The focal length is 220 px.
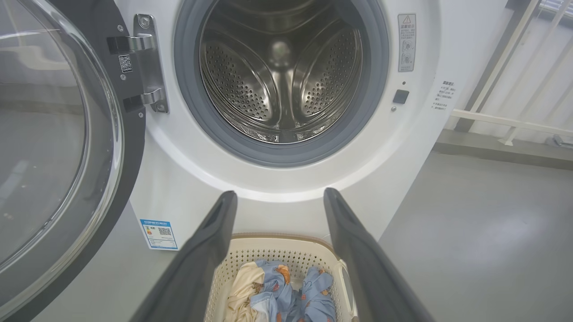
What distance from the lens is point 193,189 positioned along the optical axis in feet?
1.393

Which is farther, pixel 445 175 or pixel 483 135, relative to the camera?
pixel 483 135

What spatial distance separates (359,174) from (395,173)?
6.7cm

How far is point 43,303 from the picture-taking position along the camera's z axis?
0.238 meters

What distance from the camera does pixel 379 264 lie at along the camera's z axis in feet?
0.225

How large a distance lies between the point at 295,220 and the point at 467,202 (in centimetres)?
80.3

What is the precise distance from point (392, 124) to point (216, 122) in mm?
301

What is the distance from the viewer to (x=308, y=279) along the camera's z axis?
1.435 feet

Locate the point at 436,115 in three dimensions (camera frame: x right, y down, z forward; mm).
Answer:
(250, -67, 365)

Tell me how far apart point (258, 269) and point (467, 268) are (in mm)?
610

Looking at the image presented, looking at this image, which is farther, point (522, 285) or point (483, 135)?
point (483, 135)

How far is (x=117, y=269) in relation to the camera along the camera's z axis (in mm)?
500

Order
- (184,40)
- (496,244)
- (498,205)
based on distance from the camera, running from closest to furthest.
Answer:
(184,40) → (496,244) → (498,205)

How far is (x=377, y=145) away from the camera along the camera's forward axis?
1.324 ft

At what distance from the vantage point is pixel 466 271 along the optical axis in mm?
608

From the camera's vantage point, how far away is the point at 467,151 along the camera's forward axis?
1.240 meters

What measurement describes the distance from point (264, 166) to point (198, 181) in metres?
0.125

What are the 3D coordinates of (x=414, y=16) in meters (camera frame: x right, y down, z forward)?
(0.175, -0.188, 0.294)

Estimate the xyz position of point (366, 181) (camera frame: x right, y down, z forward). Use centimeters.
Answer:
(15.8, 5.1, 43.2)

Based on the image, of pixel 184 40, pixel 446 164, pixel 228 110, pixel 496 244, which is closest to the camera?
pixel 184 40

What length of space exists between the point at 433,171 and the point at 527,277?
0.522 metres

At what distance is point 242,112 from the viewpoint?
1.314 ft

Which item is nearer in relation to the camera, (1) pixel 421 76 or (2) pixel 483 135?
(1) pixel 421 76
